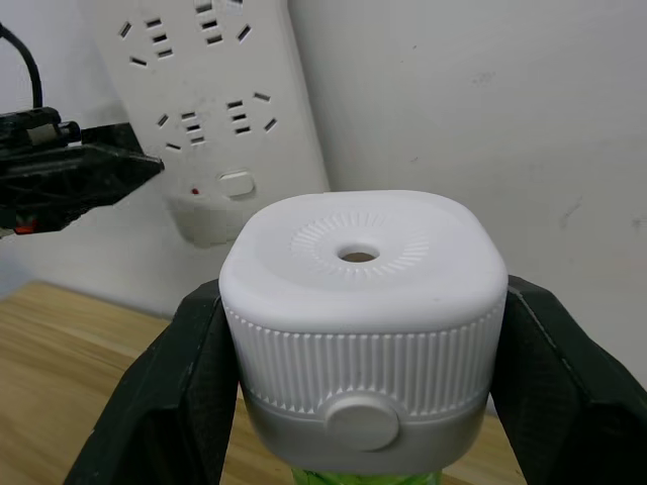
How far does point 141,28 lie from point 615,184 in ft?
0.759

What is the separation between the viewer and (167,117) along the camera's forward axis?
0.641 ft

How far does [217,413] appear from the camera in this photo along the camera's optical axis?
0.226 feet

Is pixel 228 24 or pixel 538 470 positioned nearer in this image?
pixel 538 470

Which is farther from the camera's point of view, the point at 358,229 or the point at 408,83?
the point at 408,83

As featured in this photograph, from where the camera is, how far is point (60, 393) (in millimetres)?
381

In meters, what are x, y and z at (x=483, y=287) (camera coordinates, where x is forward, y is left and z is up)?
(0.066, -0.027, -0.008)

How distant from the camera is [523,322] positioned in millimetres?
71

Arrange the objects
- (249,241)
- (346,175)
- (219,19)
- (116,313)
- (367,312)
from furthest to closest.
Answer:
(116,313) > (346,175) > (219,19) > (249,241) > (367,312)

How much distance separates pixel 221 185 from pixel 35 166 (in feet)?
0.272

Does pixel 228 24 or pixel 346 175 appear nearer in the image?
pixel 228 24

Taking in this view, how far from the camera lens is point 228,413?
0.248 ft

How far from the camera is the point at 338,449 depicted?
72 millimetres

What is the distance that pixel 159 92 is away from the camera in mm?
187

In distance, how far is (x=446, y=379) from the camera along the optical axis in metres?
0.066

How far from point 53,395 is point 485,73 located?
45.5cm

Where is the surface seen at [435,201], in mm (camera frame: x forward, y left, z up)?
(101, -28, 10)

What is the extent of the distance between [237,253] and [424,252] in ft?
0.123

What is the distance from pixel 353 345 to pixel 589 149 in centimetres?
18.0

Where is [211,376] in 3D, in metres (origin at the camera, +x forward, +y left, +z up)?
(0.067, 0.019, -0.023)

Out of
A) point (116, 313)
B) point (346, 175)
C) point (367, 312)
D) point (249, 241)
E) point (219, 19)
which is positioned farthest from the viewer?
point (116, 313)

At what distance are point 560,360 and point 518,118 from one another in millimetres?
160

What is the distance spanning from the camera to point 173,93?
188 millimetres
